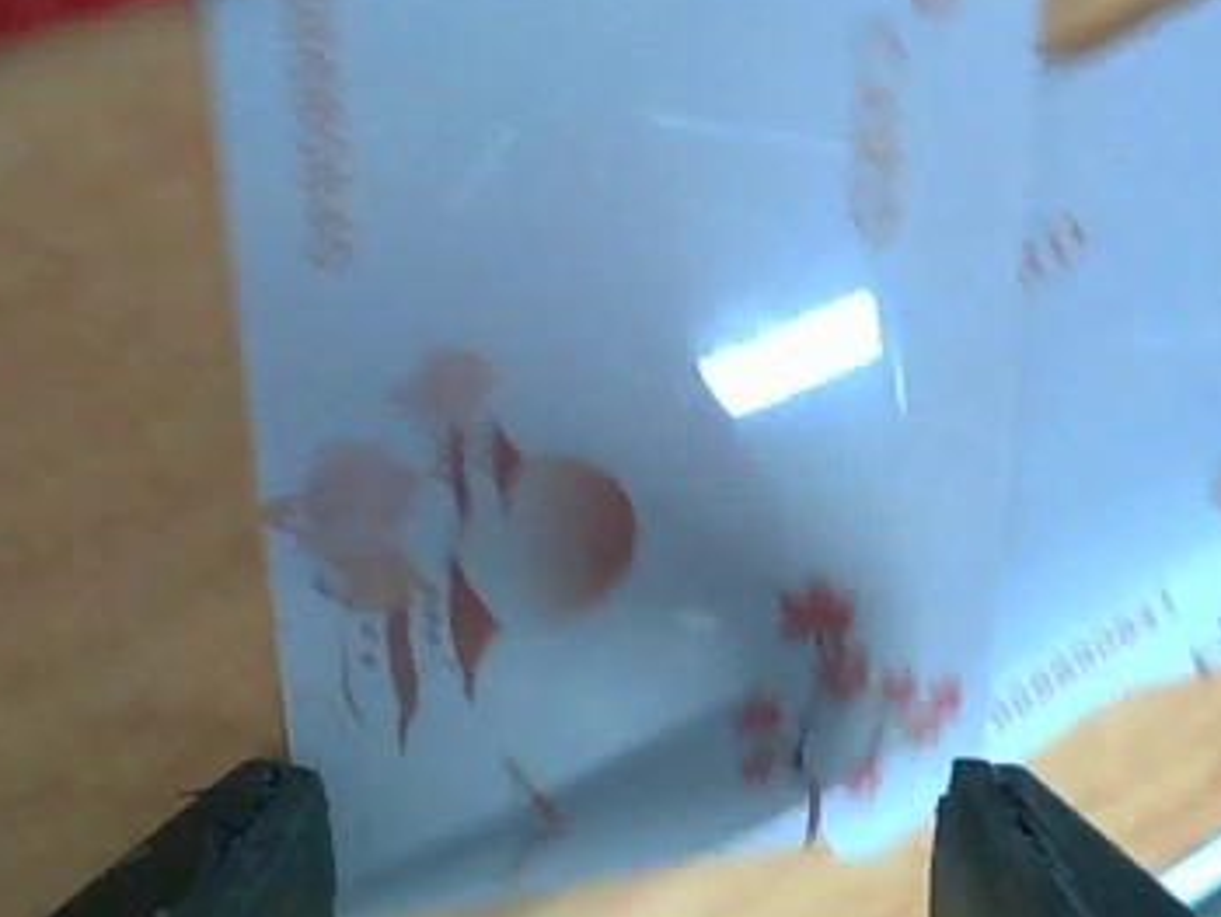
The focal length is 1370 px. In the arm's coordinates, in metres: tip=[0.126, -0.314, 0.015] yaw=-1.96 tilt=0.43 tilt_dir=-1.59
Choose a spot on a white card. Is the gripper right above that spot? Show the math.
White card: pixel (626, 155)
Where the gripper would land: (588, 775)
Offset right in the picture: about 0.003 m
Offset up in the picture: about 0.046 m
Picture right, in the arm's axes = (cos(yaw), sin(yaw)) = (cos(-1.96), sin(-1.96)) = (-0.379, -0.925)
Picture up, in the arm's axes = (-sin(yaw), cos(yaw)) = (0.925, -0.379)
Move = offset right * picture right + offset up * picture up = 0.003 * (-0.379, -0.925) + 0.046 * (0.925, -0.379) = (0.041, -0.020) m
Goal = tip + move = (0.126, -0.314) + (0.041, -0.020) = (0.167, -0.334) m
Length of the move = sqrt(0.041^2 + (-0.020)^2) = 0.046 m
Lined up (within 0.02 m)? 0.046 >= 0.02, so no
